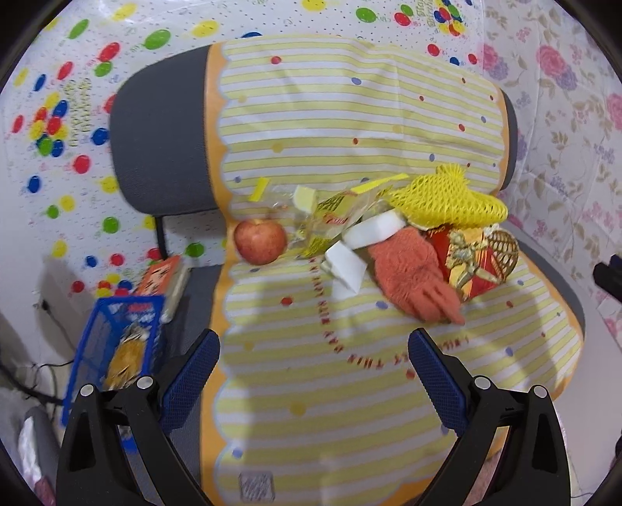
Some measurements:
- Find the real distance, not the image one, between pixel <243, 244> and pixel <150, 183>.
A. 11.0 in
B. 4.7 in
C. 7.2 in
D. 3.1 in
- C
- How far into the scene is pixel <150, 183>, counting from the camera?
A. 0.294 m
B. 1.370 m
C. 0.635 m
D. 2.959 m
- A
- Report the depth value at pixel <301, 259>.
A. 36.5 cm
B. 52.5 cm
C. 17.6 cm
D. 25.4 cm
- A
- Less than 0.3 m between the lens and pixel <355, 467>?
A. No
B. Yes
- B
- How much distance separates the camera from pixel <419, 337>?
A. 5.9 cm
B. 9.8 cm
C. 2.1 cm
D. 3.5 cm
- B
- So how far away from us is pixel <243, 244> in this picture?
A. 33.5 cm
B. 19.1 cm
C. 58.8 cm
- A
